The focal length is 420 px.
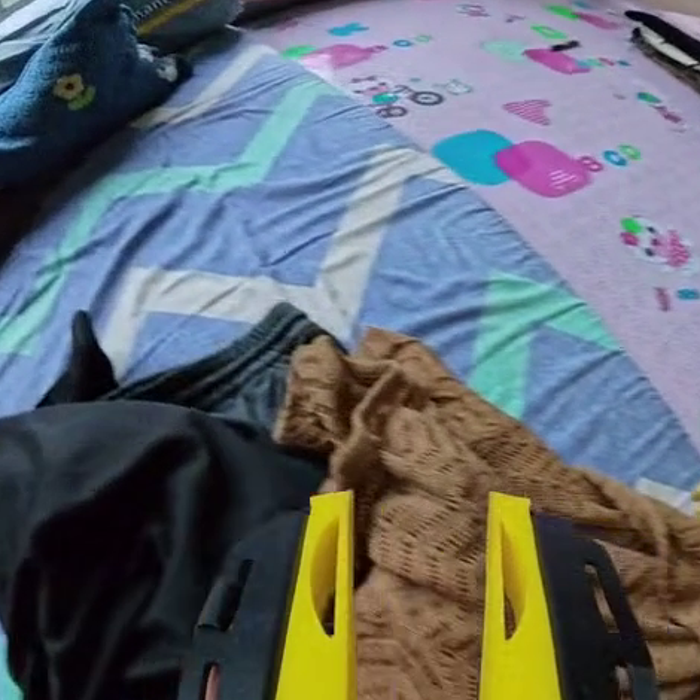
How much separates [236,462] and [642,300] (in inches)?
21.18

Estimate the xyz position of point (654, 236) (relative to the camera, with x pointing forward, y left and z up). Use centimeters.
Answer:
(55.2, -45.0, 21.6)

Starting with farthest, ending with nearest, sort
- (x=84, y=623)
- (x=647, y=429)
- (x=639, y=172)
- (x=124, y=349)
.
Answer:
(x=639, y=172), (x=124, y=349), (x=647, y=429), (x=84, y=623)

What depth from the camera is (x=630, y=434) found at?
1.145 feet

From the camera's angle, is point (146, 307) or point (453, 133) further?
point (453, 133)

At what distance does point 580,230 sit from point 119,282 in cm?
61.7

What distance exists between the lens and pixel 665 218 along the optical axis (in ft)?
1.879

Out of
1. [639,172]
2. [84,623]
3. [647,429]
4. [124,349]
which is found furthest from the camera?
[639,172]

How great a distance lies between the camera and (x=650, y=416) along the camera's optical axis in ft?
1.168

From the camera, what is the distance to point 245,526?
26.2 cm

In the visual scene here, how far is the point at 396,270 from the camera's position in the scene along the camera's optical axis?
47.2 cm

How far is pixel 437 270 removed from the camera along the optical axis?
1.532 feet

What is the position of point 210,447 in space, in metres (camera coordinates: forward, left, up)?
(0.294, 0.102, -0.064)

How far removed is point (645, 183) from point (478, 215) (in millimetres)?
384

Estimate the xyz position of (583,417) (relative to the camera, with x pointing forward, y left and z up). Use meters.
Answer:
(0.363, -0.225, -0.055)

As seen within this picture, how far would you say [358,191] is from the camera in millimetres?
541

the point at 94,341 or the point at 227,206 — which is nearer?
the point at 94,341

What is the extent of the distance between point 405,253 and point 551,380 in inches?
8.43

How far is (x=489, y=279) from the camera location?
0.455 meters

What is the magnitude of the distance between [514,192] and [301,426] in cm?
48.3

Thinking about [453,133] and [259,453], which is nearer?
[259,453]

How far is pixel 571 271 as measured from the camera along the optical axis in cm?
52.0

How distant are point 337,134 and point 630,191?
18.44 inches
